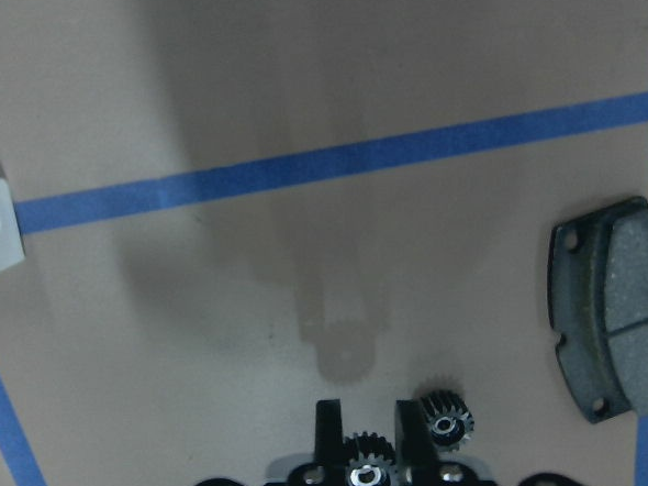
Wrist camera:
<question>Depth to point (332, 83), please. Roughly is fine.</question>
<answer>Looks like 0.16 m.</answer>
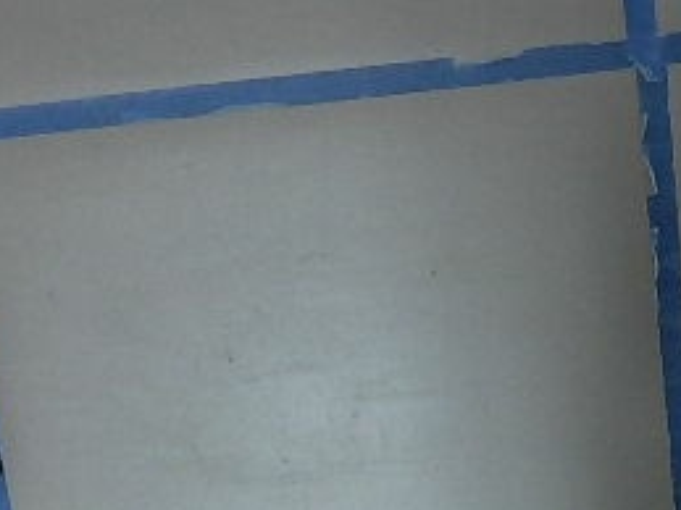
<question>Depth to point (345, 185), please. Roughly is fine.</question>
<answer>Looks like 0.42 m.</answer>
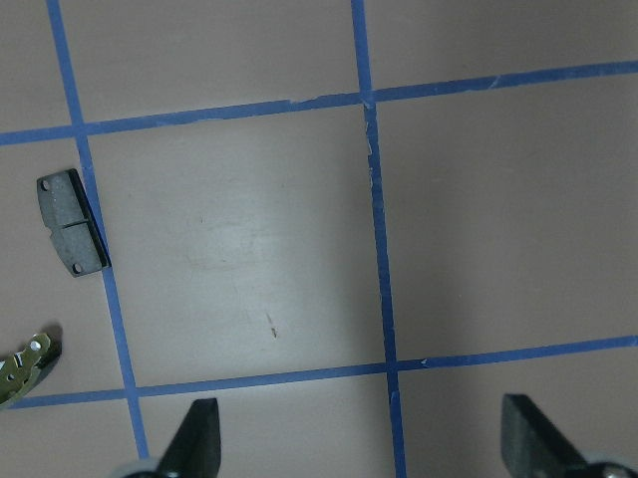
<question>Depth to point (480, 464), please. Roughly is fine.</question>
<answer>Looks like 0.44 m.</answer>
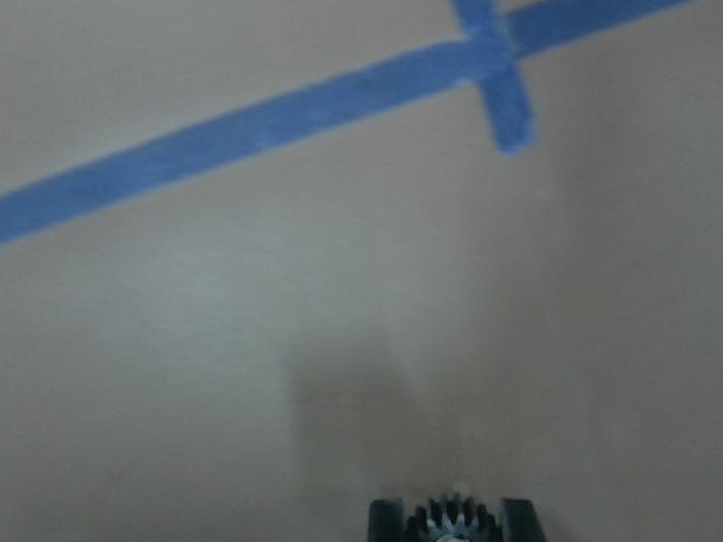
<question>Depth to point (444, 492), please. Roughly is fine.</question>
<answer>Looks like 0.16 m.</answer>
